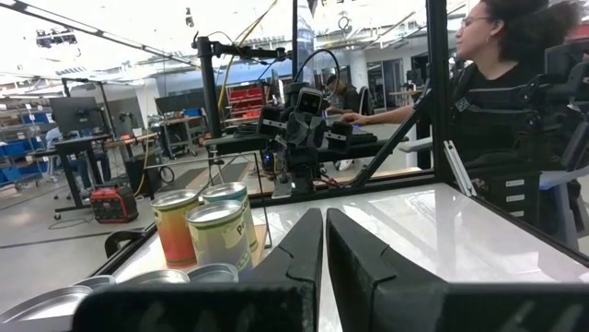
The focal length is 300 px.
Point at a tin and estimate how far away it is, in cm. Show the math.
Position in the image: (215, 219)
Endpoints: (193, 245), (245, 235)
Apparent size = √((245 - 193)² + (245 - 235)²) = 53 px
True size ≈ 6.4 cm
Distance from the camera = focal length · true size / apparent size = 300 · 6.4 / 53 = 36.2 cm
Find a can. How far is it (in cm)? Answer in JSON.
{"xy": [177, 202], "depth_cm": 42.1}
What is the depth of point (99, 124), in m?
3.866
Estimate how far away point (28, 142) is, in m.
4.474
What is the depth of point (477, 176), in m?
0.759
